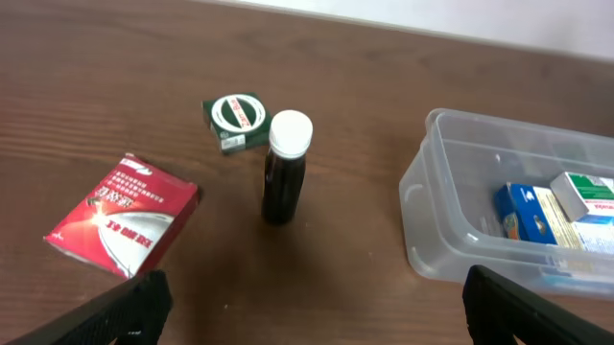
Is the small green box small enough across to fit a 0.037 m opening? True or false?
false
Determine the physical width of the bottle. [m]
roughly 0.031 m
Depth to the small green box, please. [m]
roughly 0.331 m
Measure the straight-line distance from the small green box located at column 237, row 116 to the bottle located at column 291, row 130. [m]
roughly 0.136 m
